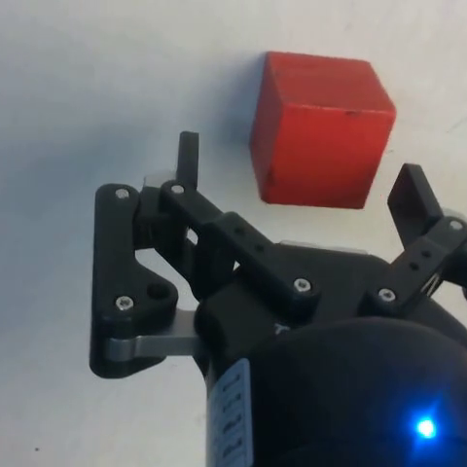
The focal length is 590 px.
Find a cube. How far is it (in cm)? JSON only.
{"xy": [322, 130], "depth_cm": 24.3}
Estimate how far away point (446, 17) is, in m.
0.268
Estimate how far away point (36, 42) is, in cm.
26.4
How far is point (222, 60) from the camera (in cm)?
27.4
